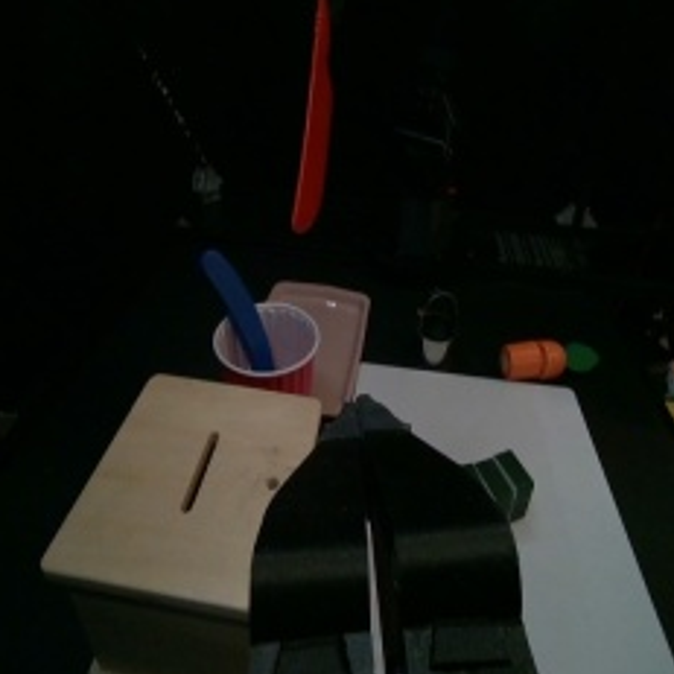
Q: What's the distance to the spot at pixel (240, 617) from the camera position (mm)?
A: It's about 69 millimetres away.
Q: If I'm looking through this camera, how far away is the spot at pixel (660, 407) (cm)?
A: Depth: 54.6 centimetres.
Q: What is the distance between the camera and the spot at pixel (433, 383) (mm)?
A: 562 millimetres from the camera.
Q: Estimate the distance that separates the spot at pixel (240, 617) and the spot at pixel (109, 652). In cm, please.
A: The distance is about 31.5 centimetres.
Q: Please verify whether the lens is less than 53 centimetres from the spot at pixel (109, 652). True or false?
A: True
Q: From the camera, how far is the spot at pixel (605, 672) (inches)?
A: 13.2 inches from the camera.
